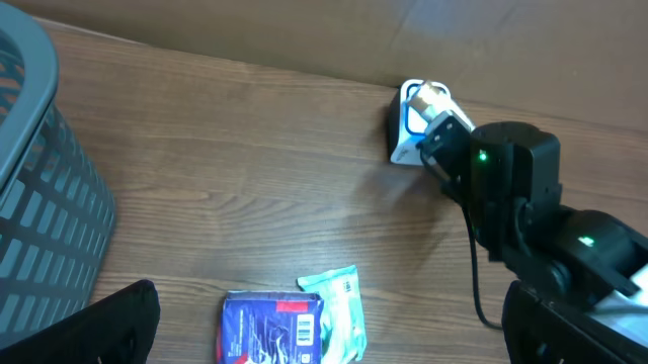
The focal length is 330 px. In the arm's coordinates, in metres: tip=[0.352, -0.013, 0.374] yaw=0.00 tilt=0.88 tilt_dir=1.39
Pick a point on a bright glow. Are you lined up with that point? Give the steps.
Bright glow: at (583, 239)
Spot straight below the gripper: (262, 317)
Gap right in the picture ≈ 0.238 m
Gap up in the picture ≈ 0.058 m
Picture right, in the arm's axes = (cos(yaw), sin(yaw)) = (cos(0.00), sin(0.00)) = (1.000, 0.000)
Picture up, in the arm's axes = (-sin(yaw), cos(yaw)) = (0.000, 1.000)
Move = gap right · picture right + gap up · picture up = 0.238 · (1.000, 0.000) + 0.058 · (0.000, 1.000) = (0.238, 0.058) m
Goal = tip + move = (0.352, -0.013) + (0.238, 0.058) = (0.590, 0.045) m
Length of the move = √(0.238² + 0.058²) = 0.245 m
Lined up (within 0.02 m)? 0.245 ≥ 0.02, so no
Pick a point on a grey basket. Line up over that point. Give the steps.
Grey basket: at (57, 200)
Spot straight below the gripper: (262, 317)
Gap right in the picture ≈ -0.192 m
Gap up in the picture ≈ 0.089 m
Picture right, in the arm's axes = (cos(yaw), sin(yaw)) = (cos(0.00), sin(0.00)) = (1.000, 0.000)
Picture up, in the arm's axes = (-sin(yaw), cos(yaw)) = (0.000, 1.000)
Move = gap right · picture right + gap up · picture up = -0.192 · (1.000, 0.000) + 0.089 · (0.000, 1.000) = (-0.192, 0.089) m
Goal = tip + move = (0.352, -0.013) + (-0.192, 0.089) = (0.160, 0.076) m
Length of the move = √((-0.192)² + 0.089²) = 0.212 m
Lined up before the move (within 0.02 m)? 0.212 ≥ 0.02, so no
